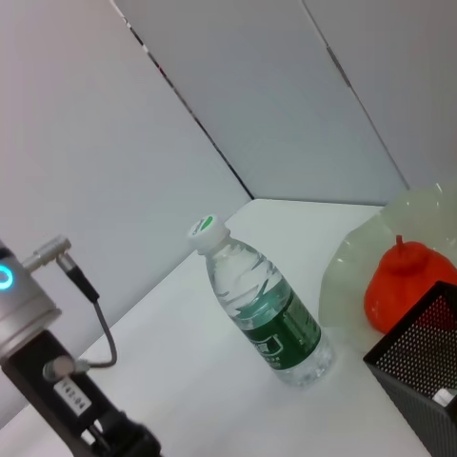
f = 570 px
Operator: how wide would u say the bottle at 254,294 is
Measure in inches.
Robot: 2.2 inches
Operator: Tell me the distance from the camera to the bottle at 254,294. Measure in inches.
Robot: 19.2 inches
